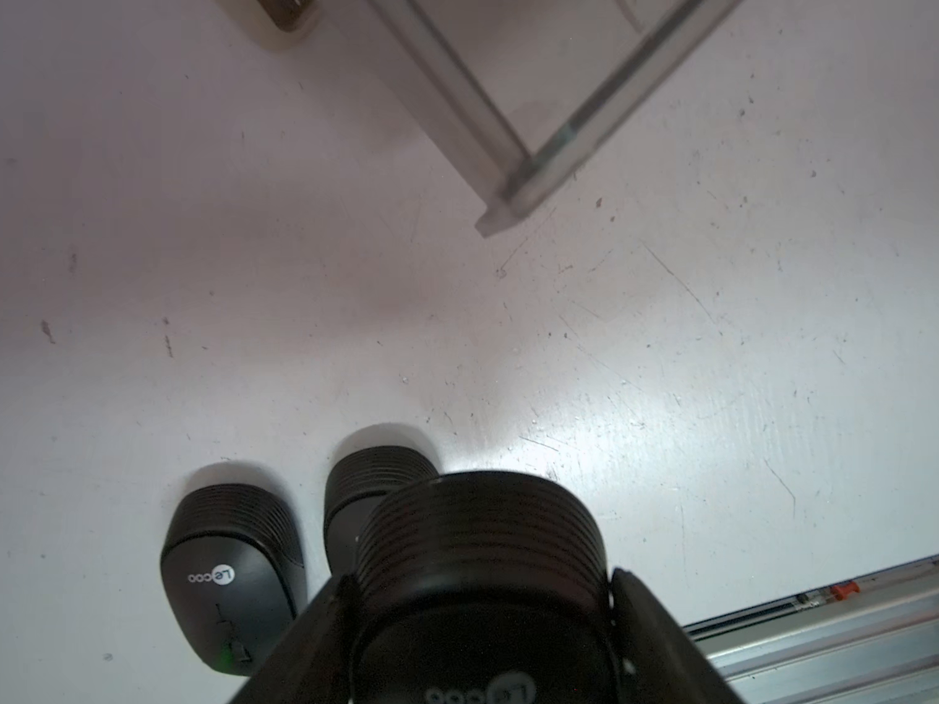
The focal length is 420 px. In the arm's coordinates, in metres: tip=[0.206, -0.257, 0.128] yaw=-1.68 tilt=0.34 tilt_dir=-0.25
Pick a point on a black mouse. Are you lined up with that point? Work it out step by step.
Black mouse: pixel (482, 642)
Spot straight below the gripper: (480, 599)
Error right in the picture ≈ 0.000 m
Error up in the picture ≈ 0.003 m
Picture right, in the arm's axes = (cos(yaw), sin(yaw)) = (cos(-1.68), sin(-1.68)) = (-0.109, -0.994)
Picture up, in the arm's axes = (-sin(yaw), cos(yaw)) = (0.994, -0.109)
Move = error right × picture right + error up × picture up = 0.000 × (-0.109, -0.994) + 0.003 × (0.994, -0.109) = (0.003, 0.000) m
Target = tip + move = (0.206, -0.257) + (0.003, 0.000) = (0.209, -0.257) m
Length of the move = √(0.003² + 0.000²) = 0.003 m
Lined up (within 0.02 m)? 0.003 < 0.02, so yes
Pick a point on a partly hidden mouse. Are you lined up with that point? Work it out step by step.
Partly hidden mouse: pixel (373, 481)
Spot straight below the gripper: (480, 599)
Error right in the picture ≈ -0.044 m
Error up in the picture ≈ -0.012 m (as if seen from straight overhead; perspective puts the point's pixel above the landing spot)
Picture right, in the arm's axes = (cos(yaw), sin(yaw)) = (cos(-1.68), sin(-1.68)) = (-0.109, -0.994)
Picture up, in the arm's axes = (-sin(yaw), cos(yaw)) = (0.994, -0.109)
Move = error right × picture right + error up × picture up = -0.044 × (-0.109, -0.994) + (-0.012) × (0.994, -0.109) = (-0.007, 0.045) m
Target = tip + move = (0.206, -0.257) + (-0.007, 0.045) = (0.199, -0.212) m
Length of the move = √((-0.007)² + 0.045²) = 0.046 m
Lined up (within 0.02 m)? 0.046 ≥ 0.02, so no
